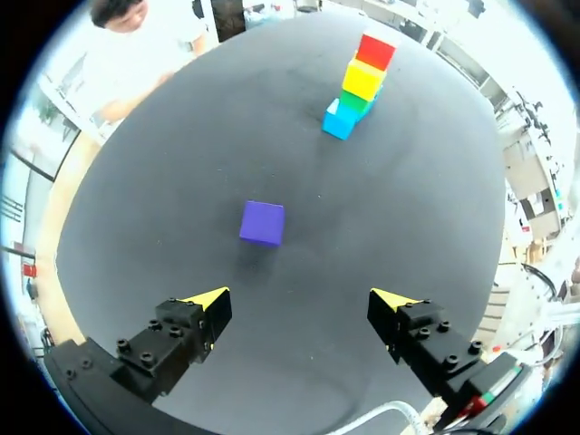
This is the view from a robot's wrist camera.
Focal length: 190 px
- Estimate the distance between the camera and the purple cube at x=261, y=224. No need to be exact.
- 14 cm.
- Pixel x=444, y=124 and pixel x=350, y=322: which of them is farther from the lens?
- Pixel x=444, y=124.
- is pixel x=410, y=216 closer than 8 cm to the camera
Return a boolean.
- False
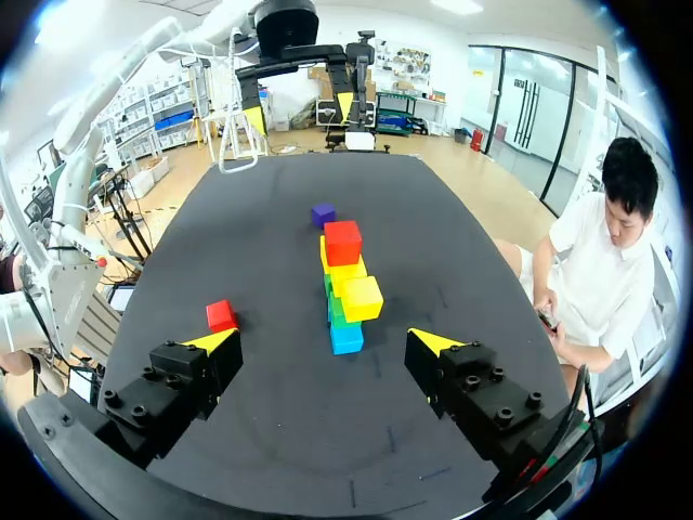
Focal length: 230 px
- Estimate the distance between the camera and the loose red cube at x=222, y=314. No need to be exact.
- 24 cm.
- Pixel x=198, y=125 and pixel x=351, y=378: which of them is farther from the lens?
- Pixel x=198, y=125.
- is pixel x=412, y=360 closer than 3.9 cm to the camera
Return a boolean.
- False
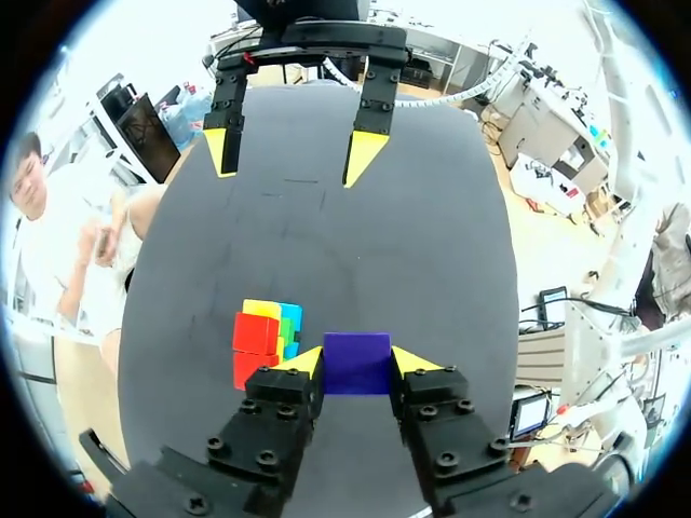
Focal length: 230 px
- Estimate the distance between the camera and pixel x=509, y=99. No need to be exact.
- 162 cm.
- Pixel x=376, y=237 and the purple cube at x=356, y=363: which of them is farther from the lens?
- Pixel x=376, y=237.
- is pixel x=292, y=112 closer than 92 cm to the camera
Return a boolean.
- True
